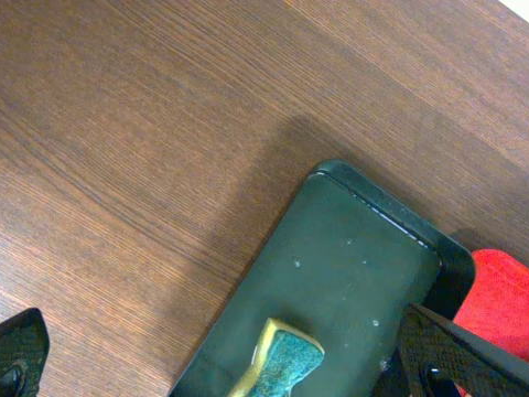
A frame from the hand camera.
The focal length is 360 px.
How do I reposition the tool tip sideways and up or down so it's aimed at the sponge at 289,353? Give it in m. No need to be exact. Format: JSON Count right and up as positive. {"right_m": 0.06, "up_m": -0.19}
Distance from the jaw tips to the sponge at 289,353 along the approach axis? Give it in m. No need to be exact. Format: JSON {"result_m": 0.15}
